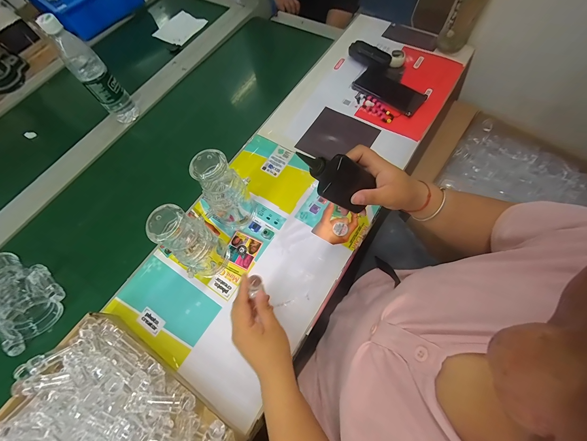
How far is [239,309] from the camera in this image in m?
0.342

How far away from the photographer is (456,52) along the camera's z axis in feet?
2.253

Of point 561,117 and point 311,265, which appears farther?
point 561,117

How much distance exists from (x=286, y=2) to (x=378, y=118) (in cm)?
102.9

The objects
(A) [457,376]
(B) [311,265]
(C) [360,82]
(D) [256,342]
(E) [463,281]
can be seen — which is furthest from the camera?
(C) [360,82]

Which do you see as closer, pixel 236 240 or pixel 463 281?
pixel 463 281

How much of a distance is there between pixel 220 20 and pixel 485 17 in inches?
28.82

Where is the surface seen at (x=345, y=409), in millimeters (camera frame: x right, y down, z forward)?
(61, 221, 297)

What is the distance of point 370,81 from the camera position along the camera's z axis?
0.626 meters

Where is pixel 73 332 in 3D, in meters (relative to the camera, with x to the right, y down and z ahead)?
(-0.340, 0.172, 0.391)

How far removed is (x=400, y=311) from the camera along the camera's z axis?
1.023 ft

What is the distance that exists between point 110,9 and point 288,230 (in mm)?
961

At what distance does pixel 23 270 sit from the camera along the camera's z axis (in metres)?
0.474

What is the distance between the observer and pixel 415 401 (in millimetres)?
235

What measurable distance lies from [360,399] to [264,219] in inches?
13.18

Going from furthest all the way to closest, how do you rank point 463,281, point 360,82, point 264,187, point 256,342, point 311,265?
point 360,82 → point 264,187 → point 311,265 → point 256,342 → point 463,281

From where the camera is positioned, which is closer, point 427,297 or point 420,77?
point 427,297

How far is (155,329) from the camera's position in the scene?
44.3 centimetres

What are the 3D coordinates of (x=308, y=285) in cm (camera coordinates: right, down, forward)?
(2.7, 11.8, 45.8)

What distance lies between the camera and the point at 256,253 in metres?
0.488

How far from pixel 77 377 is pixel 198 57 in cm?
79.8

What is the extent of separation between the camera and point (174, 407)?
35.1 cm

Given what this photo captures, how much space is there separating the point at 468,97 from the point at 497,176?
33.5cm
